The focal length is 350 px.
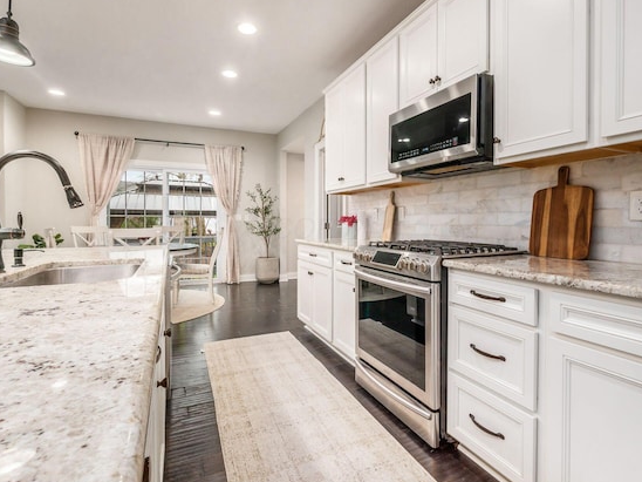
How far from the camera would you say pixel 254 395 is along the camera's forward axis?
2278 millimetres

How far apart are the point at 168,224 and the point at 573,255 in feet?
18.3

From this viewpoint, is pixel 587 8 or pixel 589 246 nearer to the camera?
pixel 587 8

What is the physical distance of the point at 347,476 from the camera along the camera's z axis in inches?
62.7

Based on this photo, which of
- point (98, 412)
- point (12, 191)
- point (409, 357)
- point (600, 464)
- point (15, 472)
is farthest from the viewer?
point (12, 191)

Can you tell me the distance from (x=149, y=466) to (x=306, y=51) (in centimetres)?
335

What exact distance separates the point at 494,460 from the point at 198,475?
4.28 ft

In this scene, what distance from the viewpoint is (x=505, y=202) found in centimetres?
204

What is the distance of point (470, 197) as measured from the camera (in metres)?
2.27

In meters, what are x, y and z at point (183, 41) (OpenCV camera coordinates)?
(-1.22, -1.77, 3.03)

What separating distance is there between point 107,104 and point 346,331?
4461 mm

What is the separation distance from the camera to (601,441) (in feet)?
3.74

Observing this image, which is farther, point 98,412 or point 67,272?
point 67,272

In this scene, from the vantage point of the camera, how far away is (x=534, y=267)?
4.66ft

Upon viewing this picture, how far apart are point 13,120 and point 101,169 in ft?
3.57

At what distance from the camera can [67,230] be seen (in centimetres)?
506

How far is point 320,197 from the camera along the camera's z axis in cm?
473

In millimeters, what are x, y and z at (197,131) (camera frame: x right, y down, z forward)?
(-2057, -1824, 5765)

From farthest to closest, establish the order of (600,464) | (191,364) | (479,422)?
(191,364) → (479,422) → (600,464)

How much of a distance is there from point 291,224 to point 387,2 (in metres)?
4.22

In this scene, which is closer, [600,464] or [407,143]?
[600,464]

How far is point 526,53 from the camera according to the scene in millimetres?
1560

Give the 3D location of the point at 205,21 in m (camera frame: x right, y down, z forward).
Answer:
(-0.92, -1.75, 2.72)
